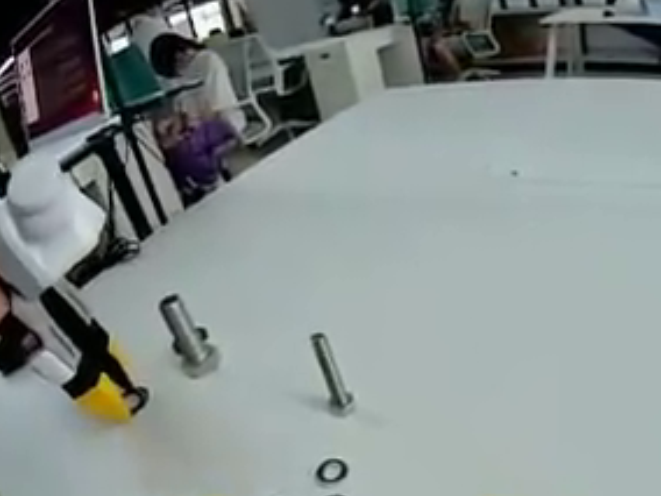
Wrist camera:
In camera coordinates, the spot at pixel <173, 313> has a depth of 362 mm.
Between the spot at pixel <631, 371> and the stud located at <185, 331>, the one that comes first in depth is the spot at pixel <631, 371>.
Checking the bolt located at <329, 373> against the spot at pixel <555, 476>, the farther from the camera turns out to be the bolt located at <329, 373>.
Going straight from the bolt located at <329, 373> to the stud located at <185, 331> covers 136 mm.
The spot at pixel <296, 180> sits 746 mm from the camera.
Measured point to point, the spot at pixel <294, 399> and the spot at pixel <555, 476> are 182 mm apart.
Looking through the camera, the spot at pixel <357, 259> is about 483 mm away.
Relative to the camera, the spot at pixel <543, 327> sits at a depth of 324 mm.
